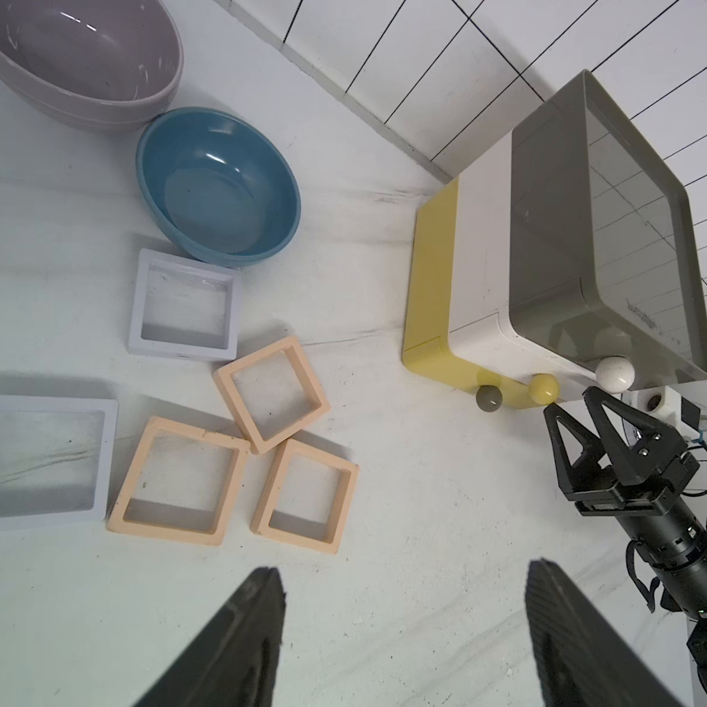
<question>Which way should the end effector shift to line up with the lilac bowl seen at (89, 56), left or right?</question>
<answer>left</answer>
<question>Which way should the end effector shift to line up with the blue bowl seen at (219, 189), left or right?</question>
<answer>left</answer>
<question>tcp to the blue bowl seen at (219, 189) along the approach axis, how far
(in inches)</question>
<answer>about 11.7 inches</answer>
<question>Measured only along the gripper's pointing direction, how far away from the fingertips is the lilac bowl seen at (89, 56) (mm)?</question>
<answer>about 294 millimeters</answer>
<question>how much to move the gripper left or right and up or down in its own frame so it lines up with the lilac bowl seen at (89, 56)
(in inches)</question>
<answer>left 8.8 inches / up 5.5 inches</answer>
